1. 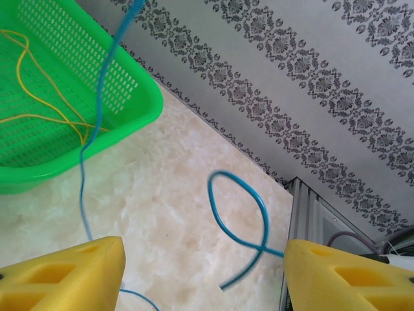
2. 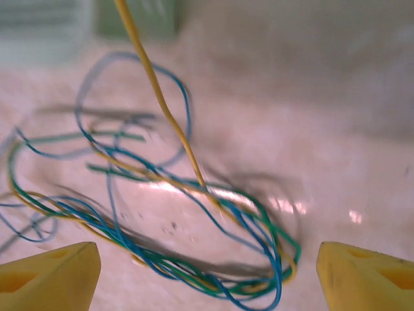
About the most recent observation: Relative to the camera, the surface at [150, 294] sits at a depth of 227 mm.
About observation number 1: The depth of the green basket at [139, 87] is 381 mm.
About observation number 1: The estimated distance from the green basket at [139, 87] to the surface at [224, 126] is 310 mm.
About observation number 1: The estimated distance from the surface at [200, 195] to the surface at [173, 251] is 113 mm.
